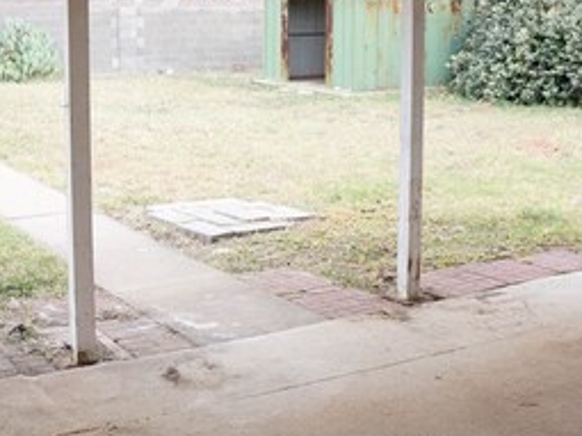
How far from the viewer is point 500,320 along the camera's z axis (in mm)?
5408

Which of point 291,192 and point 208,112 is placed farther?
point 208,112

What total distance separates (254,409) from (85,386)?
0.76m

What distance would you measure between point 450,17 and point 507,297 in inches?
448

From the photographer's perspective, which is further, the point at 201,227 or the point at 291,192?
the point at 291,192

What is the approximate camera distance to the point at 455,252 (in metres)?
7.01

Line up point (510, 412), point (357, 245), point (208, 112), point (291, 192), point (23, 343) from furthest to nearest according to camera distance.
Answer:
point (208, 112), point (291, 192), point (357, 245), point (23, 343), point (510, 412)

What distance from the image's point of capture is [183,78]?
18.4 m

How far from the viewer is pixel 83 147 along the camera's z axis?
4576mm

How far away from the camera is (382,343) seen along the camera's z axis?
5.02 meters

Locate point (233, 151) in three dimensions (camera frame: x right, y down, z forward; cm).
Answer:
(-62, -72, 1101)

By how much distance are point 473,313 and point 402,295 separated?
0.43 metres

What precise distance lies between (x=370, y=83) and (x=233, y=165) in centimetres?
706

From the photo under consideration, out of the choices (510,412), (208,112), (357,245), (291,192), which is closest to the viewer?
(510,412)

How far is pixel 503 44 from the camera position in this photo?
15.4 m

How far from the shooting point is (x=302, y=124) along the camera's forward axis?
13.1 m

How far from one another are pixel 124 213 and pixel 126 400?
3.99 metres

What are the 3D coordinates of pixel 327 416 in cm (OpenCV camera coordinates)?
(14, 78, 414)

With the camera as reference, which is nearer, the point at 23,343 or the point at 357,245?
the point at 23,343

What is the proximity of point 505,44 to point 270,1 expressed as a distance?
4.53 metres

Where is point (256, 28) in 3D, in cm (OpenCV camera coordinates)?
(-67, -369, 1976)

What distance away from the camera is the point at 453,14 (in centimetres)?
1652
